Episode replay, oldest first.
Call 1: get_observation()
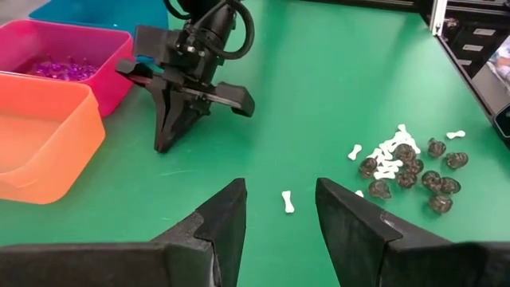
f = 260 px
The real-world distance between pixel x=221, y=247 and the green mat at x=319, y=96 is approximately 0.363m.
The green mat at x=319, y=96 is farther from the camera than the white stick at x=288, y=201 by 0.125m.
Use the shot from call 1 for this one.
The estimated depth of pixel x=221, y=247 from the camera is 0.065m.
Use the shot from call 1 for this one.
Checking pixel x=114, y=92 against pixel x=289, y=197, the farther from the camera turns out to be pixel x=114, y=92.
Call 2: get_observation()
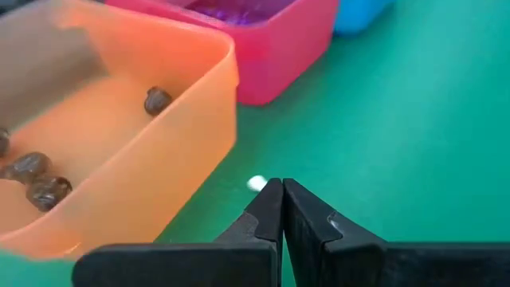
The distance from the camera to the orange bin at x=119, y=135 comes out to 0.235m.
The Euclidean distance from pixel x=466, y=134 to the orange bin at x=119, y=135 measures 0.297m.
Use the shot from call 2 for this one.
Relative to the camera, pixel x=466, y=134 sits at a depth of 0.207m.
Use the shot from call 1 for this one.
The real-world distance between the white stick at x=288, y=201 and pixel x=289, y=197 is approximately 0.007m.
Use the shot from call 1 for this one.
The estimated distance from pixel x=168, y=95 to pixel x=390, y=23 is 0.541m.
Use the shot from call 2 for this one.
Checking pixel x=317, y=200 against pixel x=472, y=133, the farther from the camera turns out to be pixel x=472, y=133.
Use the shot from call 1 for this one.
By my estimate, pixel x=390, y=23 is 0.581m from the camera.
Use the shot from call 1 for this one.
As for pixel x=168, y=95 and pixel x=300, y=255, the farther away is pixel x=168, y=95.
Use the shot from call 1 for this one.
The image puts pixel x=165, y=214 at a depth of 0.259m.
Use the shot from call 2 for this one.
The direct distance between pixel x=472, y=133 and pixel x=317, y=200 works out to 0.200m.
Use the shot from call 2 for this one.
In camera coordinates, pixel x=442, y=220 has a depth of 0.162m.
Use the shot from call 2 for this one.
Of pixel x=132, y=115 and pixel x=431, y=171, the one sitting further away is pixel x=132, y=115.
